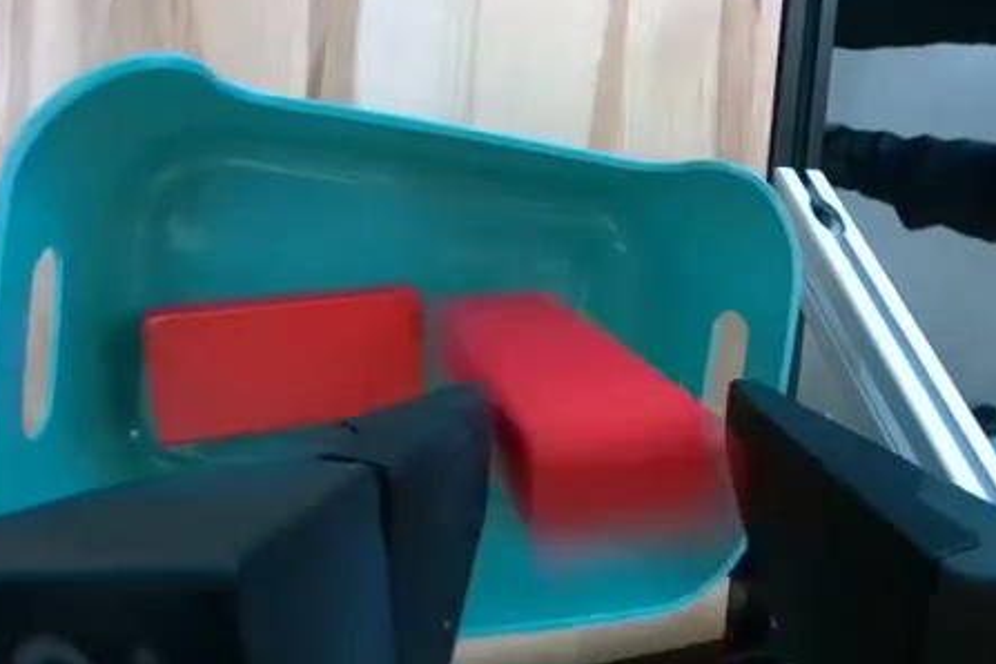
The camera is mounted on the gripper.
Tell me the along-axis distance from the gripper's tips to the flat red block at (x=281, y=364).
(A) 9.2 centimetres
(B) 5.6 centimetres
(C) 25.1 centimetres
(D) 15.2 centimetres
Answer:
(B) 5.6 centimetres
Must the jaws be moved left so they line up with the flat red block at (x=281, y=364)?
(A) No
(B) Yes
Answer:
(B) Yes
